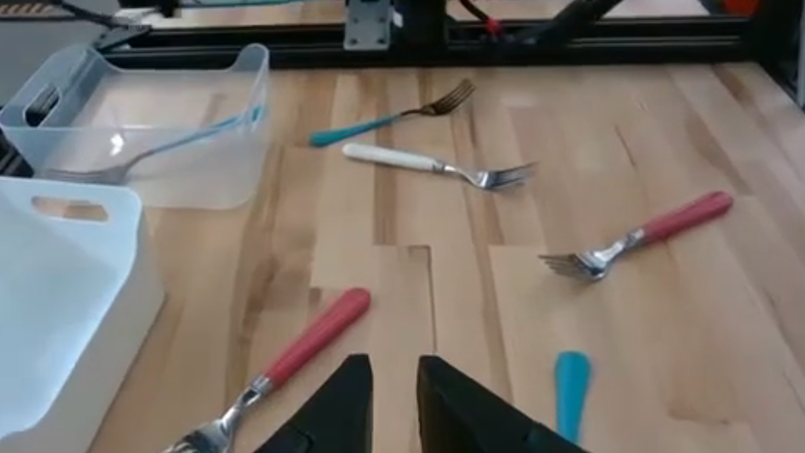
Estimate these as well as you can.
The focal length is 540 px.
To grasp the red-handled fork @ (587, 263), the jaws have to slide right.
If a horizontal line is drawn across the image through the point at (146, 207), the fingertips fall below it.
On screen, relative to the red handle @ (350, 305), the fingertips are lower.
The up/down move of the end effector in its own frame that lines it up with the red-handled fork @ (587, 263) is 6 centimetres down.
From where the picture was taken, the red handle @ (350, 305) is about 37 centimetres away.
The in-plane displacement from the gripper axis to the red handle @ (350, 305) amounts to 1 centimetre left and 8 centimetres down.
